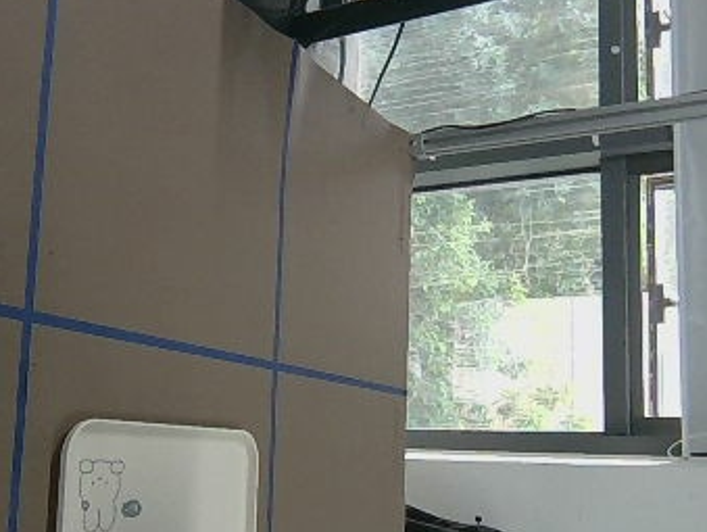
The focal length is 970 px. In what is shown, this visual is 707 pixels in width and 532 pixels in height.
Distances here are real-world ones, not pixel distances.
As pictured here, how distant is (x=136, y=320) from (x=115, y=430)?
107mm

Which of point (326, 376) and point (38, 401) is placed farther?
point (326, 376)

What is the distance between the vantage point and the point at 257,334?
1.094 meters

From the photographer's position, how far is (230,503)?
1.015 m

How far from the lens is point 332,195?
1.290 meters

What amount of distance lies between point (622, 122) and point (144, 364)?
32.54 inches

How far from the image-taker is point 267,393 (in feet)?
3.621

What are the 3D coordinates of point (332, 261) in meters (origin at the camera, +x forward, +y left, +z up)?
(1.278, 0.028, 0.005)

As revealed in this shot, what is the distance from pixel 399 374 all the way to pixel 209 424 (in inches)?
19.70

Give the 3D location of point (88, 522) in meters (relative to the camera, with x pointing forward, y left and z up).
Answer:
(0.813, 0.229, -0.222)

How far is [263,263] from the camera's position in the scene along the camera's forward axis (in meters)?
1.118

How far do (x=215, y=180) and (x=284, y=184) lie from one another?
0.145m

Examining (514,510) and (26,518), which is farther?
(514,510)

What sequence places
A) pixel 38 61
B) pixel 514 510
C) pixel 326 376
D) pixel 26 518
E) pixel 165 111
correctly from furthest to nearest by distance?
pixel 514 510 → pixel 326 376 → pixel 165 111 → pixel 38 61 → pixel 26 518

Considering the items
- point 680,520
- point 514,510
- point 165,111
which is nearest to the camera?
point 165,111

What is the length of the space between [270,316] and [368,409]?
0.946 feet

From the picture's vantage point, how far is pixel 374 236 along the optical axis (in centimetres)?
139.9

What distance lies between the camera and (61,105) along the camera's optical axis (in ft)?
2.726

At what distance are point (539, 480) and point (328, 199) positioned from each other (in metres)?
1.330

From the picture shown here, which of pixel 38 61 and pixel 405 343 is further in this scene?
pixel 405 343

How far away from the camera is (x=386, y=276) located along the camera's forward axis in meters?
1.428

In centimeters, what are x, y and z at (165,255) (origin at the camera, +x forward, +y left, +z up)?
(95.0, 18.5, 1.0)

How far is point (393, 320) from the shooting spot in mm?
1442
